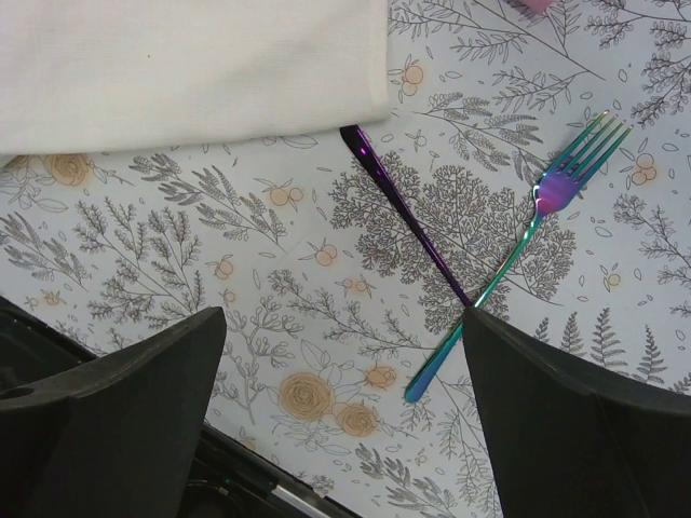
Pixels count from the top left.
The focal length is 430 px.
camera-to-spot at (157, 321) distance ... 29.5 cm
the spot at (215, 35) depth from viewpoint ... 23.9 cm
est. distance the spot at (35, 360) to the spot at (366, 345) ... 24.7 cm
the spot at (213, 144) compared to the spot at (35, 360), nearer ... the spot at (213, 144)
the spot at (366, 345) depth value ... 28.7 cm
